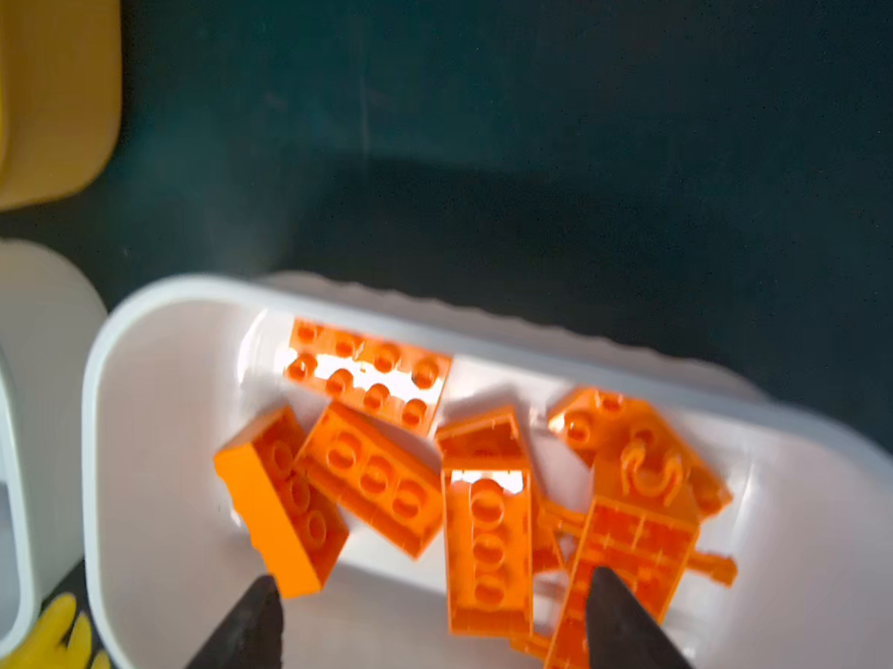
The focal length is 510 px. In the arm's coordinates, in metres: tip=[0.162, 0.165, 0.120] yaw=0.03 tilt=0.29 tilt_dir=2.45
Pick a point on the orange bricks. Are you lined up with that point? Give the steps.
Orange bricks: pixel (373, 479)
Spot straight below the gripper: (476, 373)
Offset right in the picture: about -0.038 m
Offset up in the picture: about -0.040 m
Picture right, in the arm's axes = (cos(yaw), sin(yaw)) = (cos(0.03), sin(0.03)) = (1.000, 0.030)
Picture up, in the arm's axes = (-sin(yaw), cos(yaw)) = (-0.030, 1.000)
Move = offset right * picture right + offset up * picture up = -0.038 * (1.000, 0.030) + (-0.040) * (-0.030, 1.000) = (-0.037, -0.041) m
Target = tip + move = (0.162, 0.165) + (-0.037, -0.041) = (0.125, 0.124) m
Distance to move = sqrt((-0.037)^2 + (-0.041)^2) = 0.055 m
Lined up (within 0.02 m)? 0.055 >= 0.02, so no
